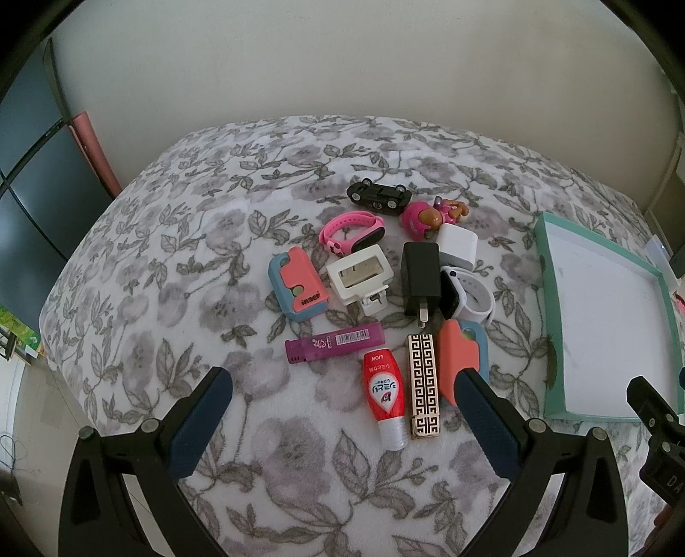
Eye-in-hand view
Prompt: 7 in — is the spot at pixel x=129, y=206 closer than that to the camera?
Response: no

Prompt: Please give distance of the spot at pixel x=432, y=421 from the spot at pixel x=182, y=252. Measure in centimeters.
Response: 34.4 cm

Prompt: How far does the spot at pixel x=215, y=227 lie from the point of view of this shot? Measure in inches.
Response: 12.6 in

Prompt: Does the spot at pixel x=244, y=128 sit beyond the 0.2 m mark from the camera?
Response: yes

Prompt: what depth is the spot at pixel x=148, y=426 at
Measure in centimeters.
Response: 6.1 cm

